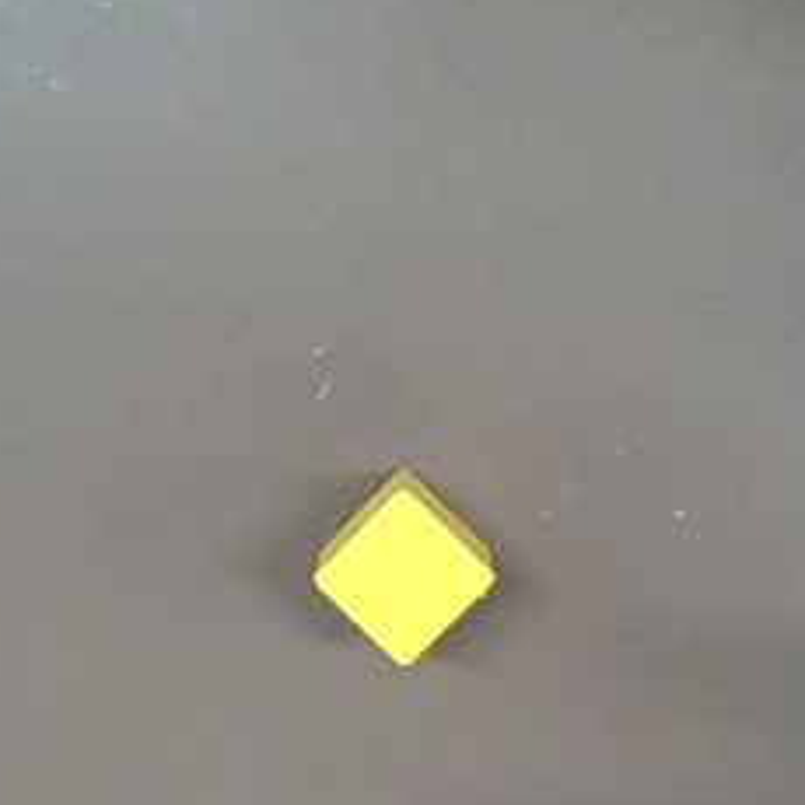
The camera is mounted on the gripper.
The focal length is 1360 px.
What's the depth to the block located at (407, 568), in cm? I'd estimate 50.2 cm.
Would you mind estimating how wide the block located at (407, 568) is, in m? It measures about 0.055 m.
